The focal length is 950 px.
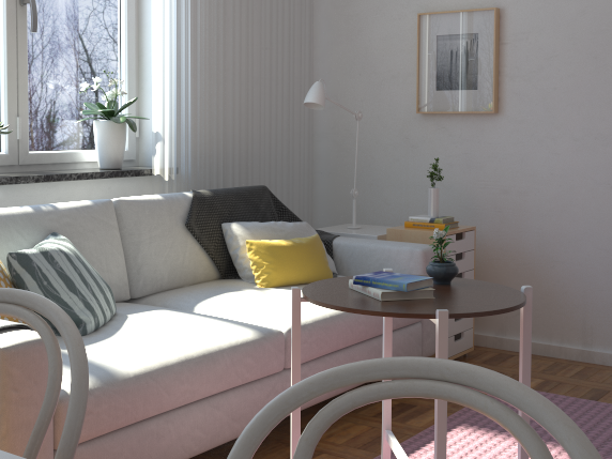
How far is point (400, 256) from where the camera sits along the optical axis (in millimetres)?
4259

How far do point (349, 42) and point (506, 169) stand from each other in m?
1.15

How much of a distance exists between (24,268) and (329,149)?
2709 mm

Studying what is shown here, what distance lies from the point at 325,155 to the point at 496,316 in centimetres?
131

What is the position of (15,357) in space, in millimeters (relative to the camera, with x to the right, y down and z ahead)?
(-724, 321, 2343)

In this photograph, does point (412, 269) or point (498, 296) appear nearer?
point (498, 296)

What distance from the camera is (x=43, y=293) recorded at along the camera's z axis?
2.97 metres

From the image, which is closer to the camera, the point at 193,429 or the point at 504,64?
the point at 193,429

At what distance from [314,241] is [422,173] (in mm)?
1207

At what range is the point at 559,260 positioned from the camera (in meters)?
4.74

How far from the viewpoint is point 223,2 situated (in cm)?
457

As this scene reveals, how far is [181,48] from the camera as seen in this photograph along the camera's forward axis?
434 centimetres

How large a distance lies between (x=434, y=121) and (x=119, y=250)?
81.2 inches

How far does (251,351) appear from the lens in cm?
316

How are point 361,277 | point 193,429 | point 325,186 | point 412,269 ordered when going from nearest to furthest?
point 361,277
point 193,429
point 412,269
point 325,186

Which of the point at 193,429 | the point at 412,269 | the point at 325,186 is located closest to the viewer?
the point at 193,429

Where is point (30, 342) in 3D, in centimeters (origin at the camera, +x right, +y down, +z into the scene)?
(-70, 29, 238)

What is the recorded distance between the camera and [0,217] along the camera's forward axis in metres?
3.25

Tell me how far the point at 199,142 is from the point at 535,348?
6.39 ft

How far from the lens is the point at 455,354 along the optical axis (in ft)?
15.1

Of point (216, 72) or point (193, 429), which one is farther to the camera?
point (216, 72)

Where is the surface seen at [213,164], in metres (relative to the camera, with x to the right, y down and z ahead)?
(-0.45, -0.32, 4.62)

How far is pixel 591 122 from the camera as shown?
4.59 m
